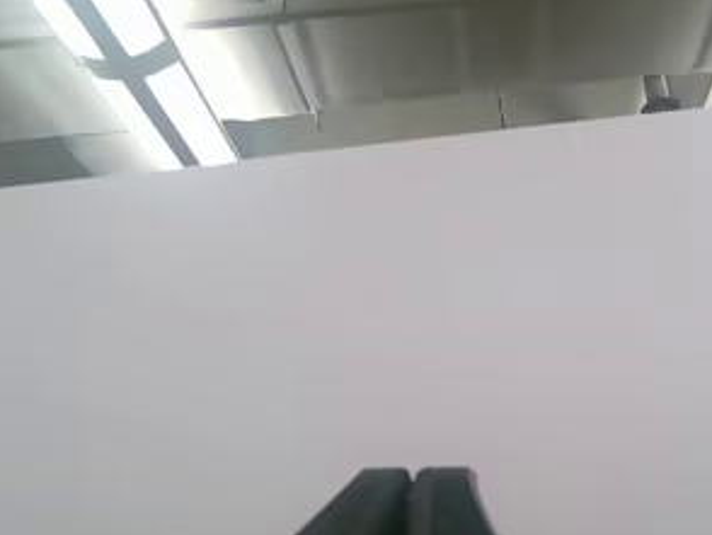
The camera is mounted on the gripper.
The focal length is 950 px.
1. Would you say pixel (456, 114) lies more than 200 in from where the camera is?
no
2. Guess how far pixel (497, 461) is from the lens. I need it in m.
That's 0.587 m.
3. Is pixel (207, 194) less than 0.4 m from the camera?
no
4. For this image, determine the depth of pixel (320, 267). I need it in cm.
65.1 cm or so.
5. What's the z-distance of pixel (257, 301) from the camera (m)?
That's 0.648 m.
